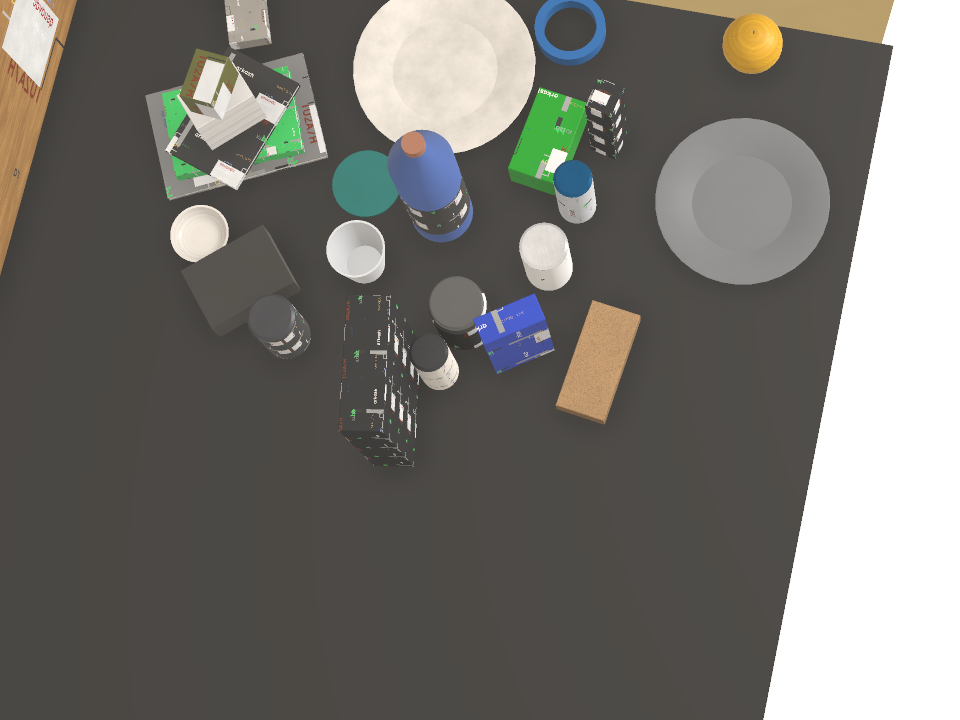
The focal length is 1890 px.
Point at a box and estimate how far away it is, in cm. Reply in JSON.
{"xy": [514, 333], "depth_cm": 244.4}
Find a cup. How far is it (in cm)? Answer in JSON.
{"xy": [357, 251], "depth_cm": 267.6}
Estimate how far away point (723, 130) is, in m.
2.648
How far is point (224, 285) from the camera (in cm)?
263.3
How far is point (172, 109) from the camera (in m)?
2.720
